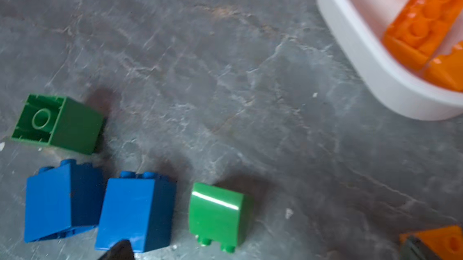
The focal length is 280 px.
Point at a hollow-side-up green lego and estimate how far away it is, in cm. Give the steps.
Pixel: (56, 124)
Edge pixels: (54, 146), (64, 97)
Span in pixels = √((64 − 54)² + (146 − 97)²) = 50 px
Real span ≈ 3.1 cm
Distance from the camera = focal length × real span / span in pixels = 280 × 3.1 / 50 = 17.4 cm
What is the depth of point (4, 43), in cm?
27.1
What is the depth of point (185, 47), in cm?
23.8
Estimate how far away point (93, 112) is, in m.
0.21
